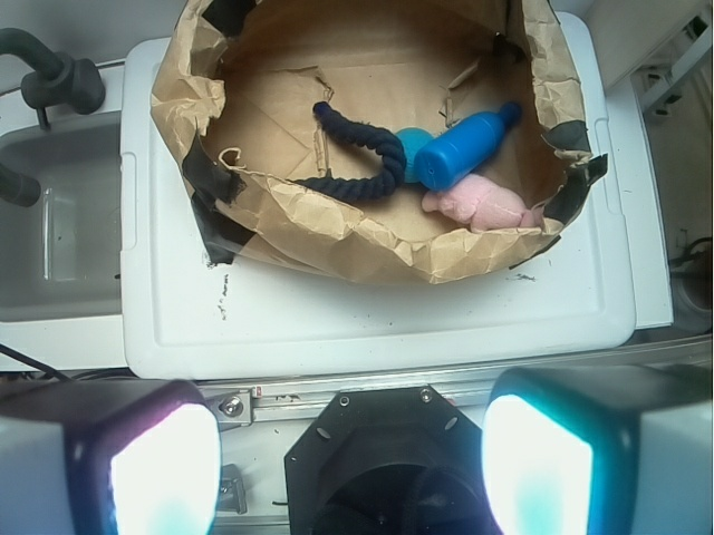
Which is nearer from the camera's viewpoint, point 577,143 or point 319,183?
point 577,143

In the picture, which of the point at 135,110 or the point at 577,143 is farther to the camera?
the point at 135,110

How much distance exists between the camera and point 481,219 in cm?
24.5

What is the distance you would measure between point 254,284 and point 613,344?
0.930 feet

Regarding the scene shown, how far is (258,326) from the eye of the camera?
27.9 centimetres

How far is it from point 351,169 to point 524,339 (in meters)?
0.187

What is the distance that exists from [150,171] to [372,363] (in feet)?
0.762

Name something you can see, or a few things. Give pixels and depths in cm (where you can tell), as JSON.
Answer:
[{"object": "blue rope", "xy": [357, 184]}, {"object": "paper basin", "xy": [336, 229], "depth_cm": 18.5}]

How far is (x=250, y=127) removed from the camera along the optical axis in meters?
0.298

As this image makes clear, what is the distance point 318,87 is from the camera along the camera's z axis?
300 millimetres

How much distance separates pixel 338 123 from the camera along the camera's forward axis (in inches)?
10.90

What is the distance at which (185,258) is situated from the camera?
0.932 ft

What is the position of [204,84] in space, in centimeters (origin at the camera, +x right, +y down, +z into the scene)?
(-7.7, -10.8, 20.6)

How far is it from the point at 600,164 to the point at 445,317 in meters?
0.140

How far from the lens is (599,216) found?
0.282 meters

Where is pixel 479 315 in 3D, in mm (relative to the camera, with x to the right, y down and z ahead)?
(106, 33, 276)

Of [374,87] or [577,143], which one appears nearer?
[577,143]

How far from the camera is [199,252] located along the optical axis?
0.284m
